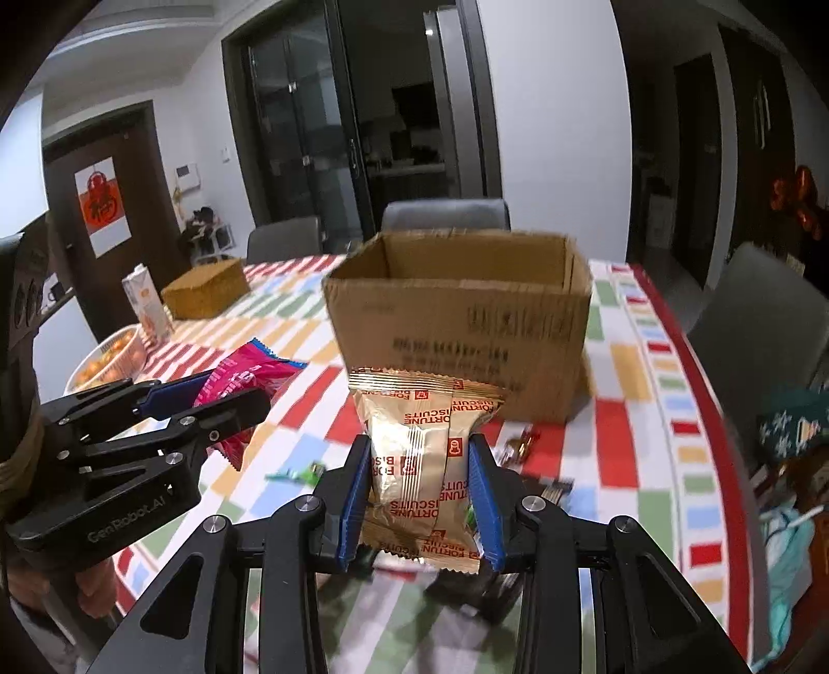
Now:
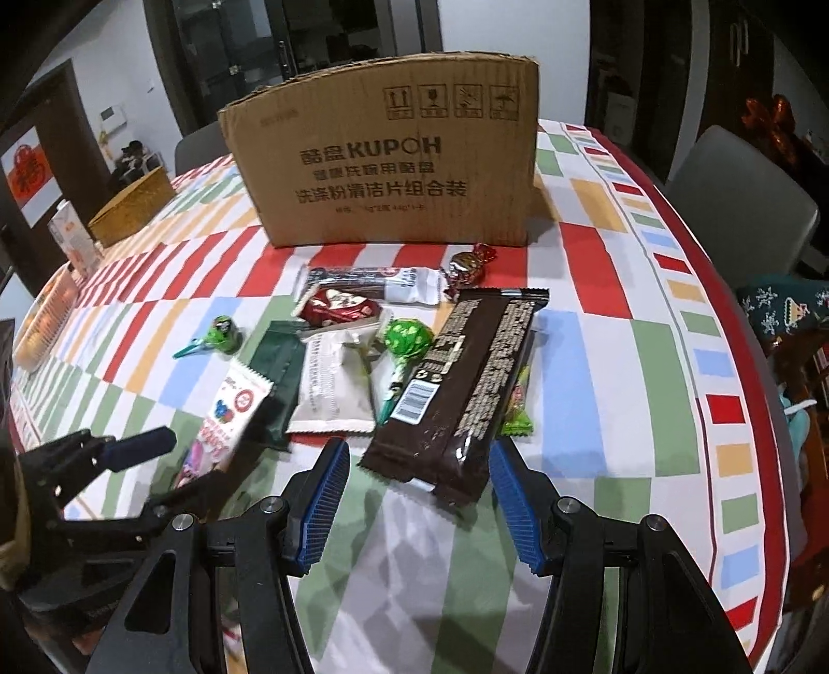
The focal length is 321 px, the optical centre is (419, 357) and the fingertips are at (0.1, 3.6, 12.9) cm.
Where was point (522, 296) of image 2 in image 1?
[554, 484]
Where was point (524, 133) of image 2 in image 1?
[573, 348]
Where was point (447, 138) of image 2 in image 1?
[514, 351]
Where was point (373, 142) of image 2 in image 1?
[454, 346]
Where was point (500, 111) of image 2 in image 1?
[557, 335]
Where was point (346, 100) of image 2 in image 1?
[436, 309]
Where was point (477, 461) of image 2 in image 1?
[500, 583]
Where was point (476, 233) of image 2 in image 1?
[527, 419]
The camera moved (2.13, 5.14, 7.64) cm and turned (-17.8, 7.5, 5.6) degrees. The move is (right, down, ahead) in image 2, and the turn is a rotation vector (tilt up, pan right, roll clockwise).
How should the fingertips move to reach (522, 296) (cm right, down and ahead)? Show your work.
Match in image 1: (554, 484)
Lens distortion: too large to triangulate
Depth ≈ 17.0 cm
Right of the camera ≈ 5.7 cm
Down from the camera ≈ -3.4 cm
From the fingertips = (right, down, depth) - fingertips = (5.7, -3.4, 17.0) - (0.1, 3.6, 12.9) = (5.6, -7.0, 4.1) cm
Is that point where the fingertips would close? no
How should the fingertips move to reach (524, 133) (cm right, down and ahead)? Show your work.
Match in image 1: (573, 348)
Lens distortion: too large to triangulate
Depth ≈ 15.5 cm
Right of the camera ≈ 6.5 cm
Down from the camera ≈ -13.9 cm
From the fingertips = (right, down, depth) - fingertips = (6.5, -13.9, 15.5) - (0.1, 3.6, 12.9) = (6.4, -17.5, 2.6) cm
Is that point where the fingertips would close? no
